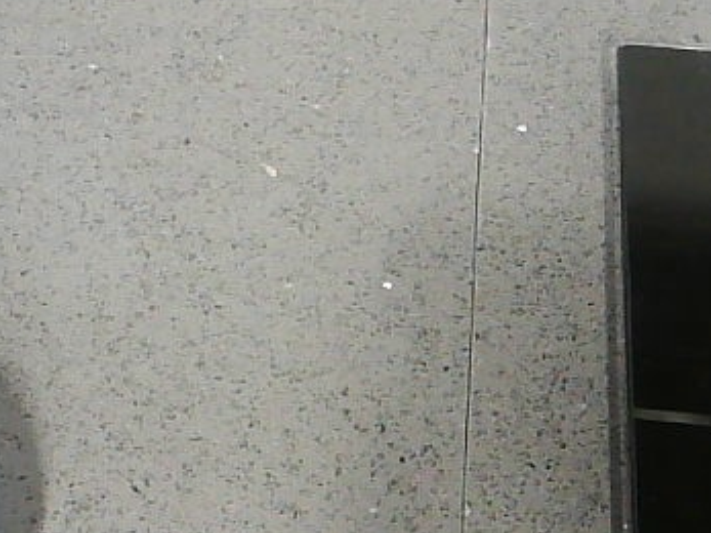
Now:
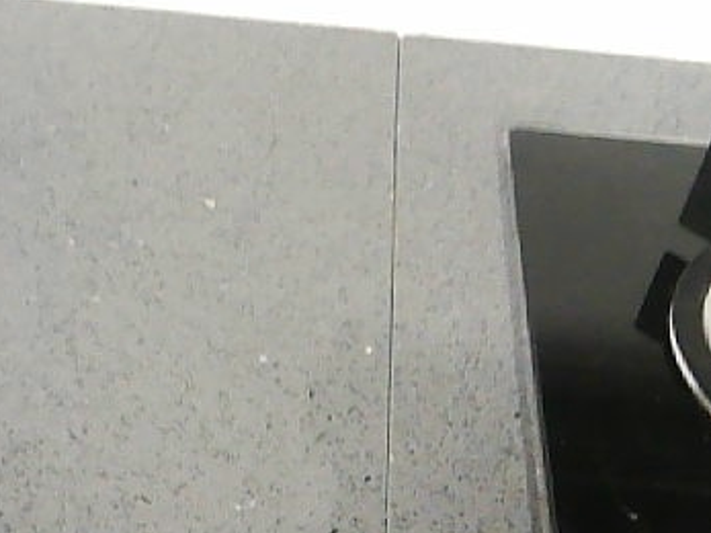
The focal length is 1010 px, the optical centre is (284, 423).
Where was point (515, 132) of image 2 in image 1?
[625, 48]
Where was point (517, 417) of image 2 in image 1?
[605, 455]
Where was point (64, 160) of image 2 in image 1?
[111, 109]
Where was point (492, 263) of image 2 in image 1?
[588, 242]
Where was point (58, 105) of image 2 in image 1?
[101, 26]
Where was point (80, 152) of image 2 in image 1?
[128, 96]
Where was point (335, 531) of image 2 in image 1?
out of view
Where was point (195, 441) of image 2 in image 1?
[261, 492]
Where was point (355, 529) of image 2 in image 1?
out of view
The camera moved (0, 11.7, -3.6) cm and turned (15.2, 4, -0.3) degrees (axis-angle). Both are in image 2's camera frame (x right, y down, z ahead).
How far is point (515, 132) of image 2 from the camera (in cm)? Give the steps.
Match in image 1: (625, 48)
Lens distortion: small
Without the rotation = (625, 48) rotated by (-15.2, -4, 0.3) degrees = (532, 338)
Disparity in y = 338 - 132 = 206 px
Pixels from centre = 338 - 423 = -85 px
Depth = (focal length × move down - pixels from centre × move ahead) / disparity = (1010 × 11.7 - (-85) × (-3.6)) / 206 = (11817 - 306) / 206 = 11511 / 206 = 55.9 cm
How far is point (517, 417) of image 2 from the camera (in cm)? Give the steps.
Match in image 1: (605, 455)
Lens distortion: small
Without the rotation = (605, 455) rotated by (-15.2, -4, 0.3) degrees = (540, 730)
Disparity in y = 730 - 417 = 313 px
Pixels from centre = 730 - 423 = 307 px
Depth = (focal length × move down - pixels from centre × move ahead) / disparity = (1010 × 11.7 - 307 × (-3.6)) / 313 = (11817 - (-1105.2)) / 313 = 12922.2 / 313 = 41.3 cm
